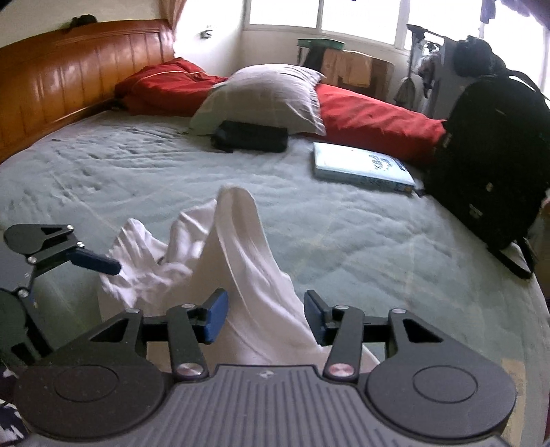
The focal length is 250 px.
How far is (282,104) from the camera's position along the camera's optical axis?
69.8 centimetres

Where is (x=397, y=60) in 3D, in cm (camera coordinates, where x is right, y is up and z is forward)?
(119.6, 159.7, 169.0)

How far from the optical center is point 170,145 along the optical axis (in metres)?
0.680

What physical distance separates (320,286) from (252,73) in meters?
0.873

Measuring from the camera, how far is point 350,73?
4.893 ft

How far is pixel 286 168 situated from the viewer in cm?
59.4

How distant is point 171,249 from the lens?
0.276 m

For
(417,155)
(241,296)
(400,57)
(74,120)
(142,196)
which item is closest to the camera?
(241,296)

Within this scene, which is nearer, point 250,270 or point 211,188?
point 250,270

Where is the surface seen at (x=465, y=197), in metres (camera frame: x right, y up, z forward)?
(0.495, 0.096, 0.488)

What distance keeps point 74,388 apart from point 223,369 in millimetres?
39

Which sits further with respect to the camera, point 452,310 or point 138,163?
point 138,163

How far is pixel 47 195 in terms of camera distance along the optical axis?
442 mm

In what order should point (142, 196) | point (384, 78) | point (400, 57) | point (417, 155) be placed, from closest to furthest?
point (142, 196)
point (417, 155)
point (384, 78)
point (400, 57)

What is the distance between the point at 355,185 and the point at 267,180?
20.6cm

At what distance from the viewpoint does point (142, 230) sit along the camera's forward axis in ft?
1.033

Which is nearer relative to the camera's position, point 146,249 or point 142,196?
point 146,249

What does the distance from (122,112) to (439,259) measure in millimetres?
1392

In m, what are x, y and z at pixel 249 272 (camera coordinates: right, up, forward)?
(-0.012, -0.026, 0.177)

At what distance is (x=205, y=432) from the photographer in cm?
3.7

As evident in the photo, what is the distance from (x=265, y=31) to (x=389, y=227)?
8.685 feet

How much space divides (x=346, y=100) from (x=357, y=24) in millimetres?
1742

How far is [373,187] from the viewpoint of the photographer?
0.561m
